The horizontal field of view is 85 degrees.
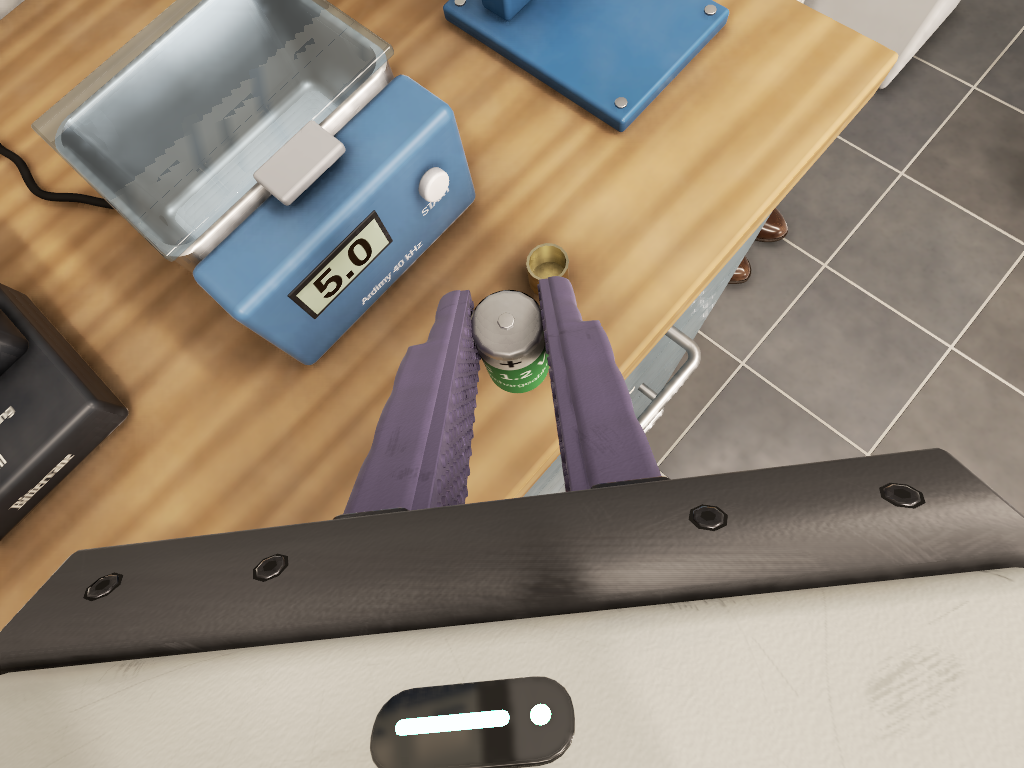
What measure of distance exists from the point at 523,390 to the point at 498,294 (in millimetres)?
48

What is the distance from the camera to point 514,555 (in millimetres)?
71

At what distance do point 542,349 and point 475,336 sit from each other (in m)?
0.025

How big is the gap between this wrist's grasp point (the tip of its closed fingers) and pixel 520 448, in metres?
0.118

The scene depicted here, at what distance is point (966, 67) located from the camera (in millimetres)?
1334

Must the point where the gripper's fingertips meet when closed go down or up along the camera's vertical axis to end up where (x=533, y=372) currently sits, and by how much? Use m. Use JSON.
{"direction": "down", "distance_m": 0.022}

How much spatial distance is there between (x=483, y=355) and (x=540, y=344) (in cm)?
2.0

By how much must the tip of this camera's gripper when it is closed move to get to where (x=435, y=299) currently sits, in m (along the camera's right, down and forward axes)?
(-0.045, -0.025, 0.130)

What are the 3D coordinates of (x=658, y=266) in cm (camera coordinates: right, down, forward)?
(8.6, -6.9, 32.8)

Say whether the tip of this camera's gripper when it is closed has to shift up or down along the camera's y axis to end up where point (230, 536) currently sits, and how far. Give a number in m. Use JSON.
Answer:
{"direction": "down", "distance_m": 0.048}

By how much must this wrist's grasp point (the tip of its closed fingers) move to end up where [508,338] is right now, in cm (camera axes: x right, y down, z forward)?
(0.0, 1.1, -2.2)

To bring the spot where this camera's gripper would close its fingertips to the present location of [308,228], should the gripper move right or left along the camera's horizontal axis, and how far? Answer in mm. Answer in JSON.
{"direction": "left", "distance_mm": 96}

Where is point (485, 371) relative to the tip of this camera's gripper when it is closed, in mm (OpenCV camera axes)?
(-14, 19, 114)

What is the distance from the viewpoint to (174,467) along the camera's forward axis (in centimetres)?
32.4

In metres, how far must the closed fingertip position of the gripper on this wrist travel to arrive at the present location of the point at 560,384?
0.082

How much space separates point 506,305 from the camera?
188 millimetres

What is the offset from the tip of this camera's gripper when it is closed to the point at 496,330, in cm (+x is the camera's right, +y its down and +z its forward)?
(-0.4, 0.8, -2.1)

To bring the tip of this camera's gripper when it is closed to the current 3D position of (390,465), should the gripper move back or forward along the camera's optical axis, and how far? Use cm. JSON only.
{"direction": "back", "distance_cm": 9.6}

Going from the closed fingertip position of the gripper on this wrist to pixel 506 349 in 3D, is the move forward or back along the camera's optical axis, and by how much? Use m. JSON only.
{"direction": "back", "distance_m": 0.023}

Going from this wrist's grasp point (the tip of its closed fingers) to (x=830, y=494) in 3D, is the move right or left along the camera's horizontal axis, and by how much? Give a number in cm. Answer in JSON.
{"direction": "right", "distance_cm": 4.2}
